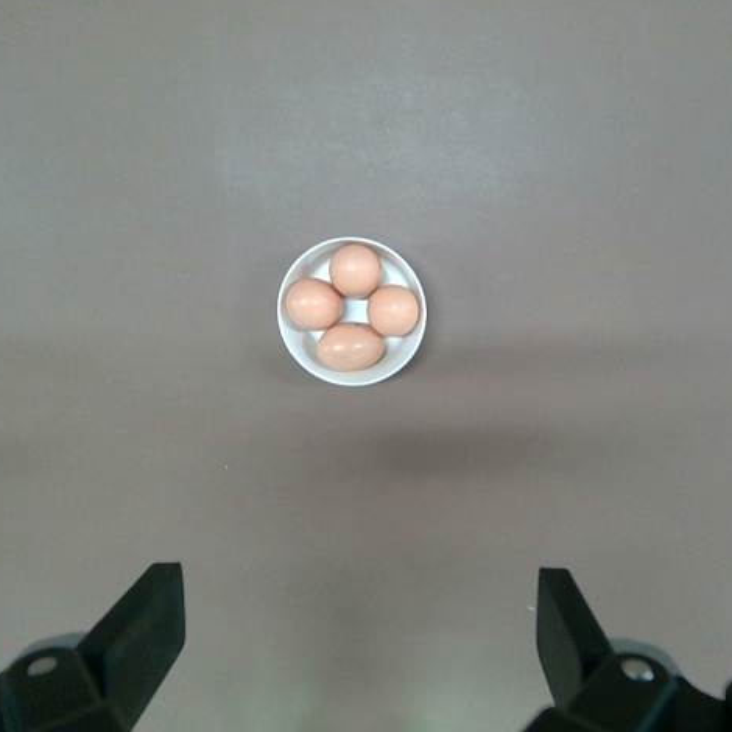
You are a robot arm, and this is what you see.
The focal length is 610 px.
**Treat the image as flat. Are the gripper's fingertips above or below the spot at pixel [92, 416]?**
below

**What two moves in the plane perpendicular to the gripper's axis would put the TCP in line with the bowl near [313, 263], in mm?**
62 mm left / 100 mm up

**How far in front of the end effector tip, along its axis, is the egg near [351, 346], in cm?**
33 cm

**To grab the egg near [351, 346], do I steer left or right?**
left

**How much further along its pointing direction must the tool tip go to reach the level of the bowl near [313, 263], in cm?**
35 cm

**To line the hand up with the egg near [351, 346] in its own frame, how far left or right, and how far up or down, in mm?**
30 mm left / 33 mm up

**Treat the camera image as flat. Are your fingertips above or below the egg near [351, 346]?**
below

